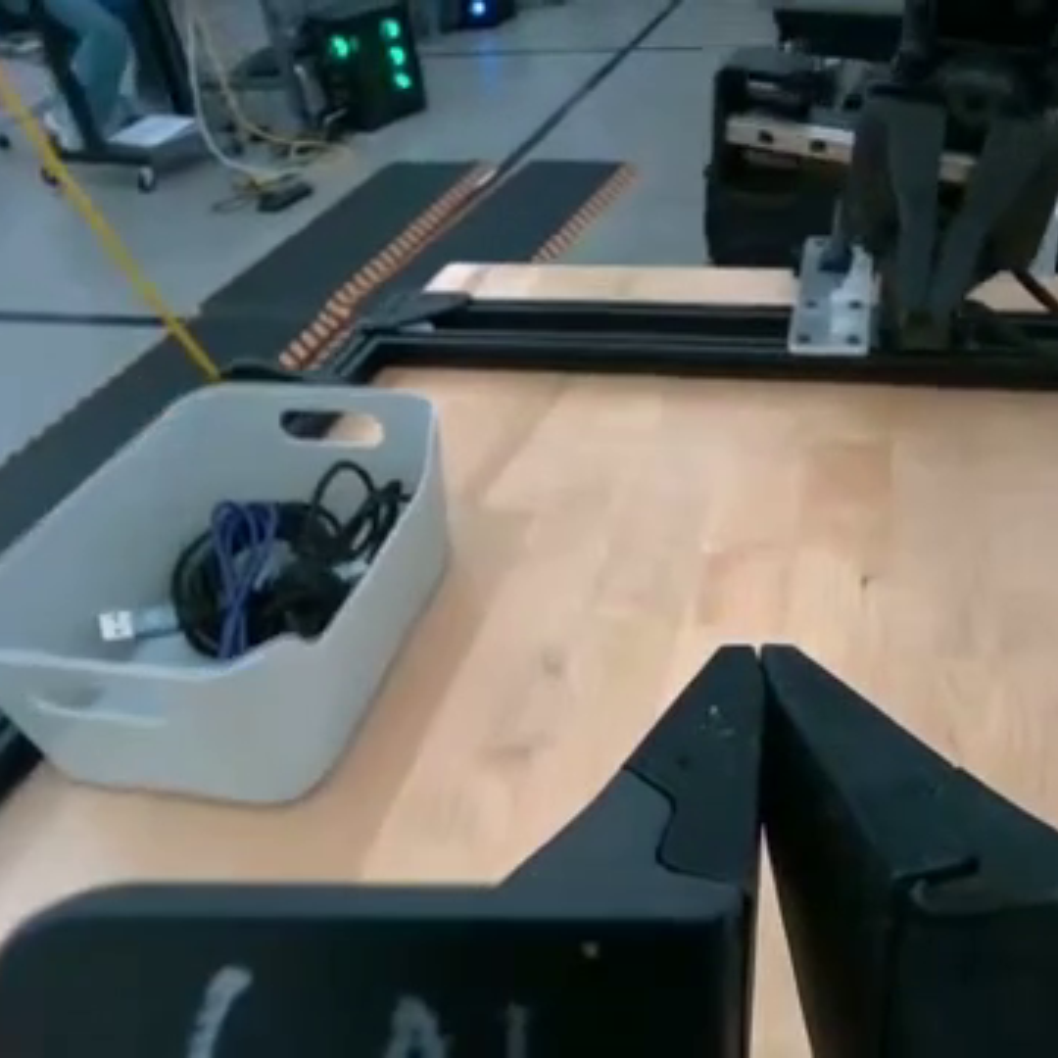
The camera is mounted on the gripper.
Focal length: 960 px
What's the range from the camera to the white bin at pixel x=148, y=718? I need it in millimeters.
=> 337 mm
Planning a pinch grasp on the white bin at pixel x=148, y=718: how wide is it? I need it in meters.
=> 0.212 m
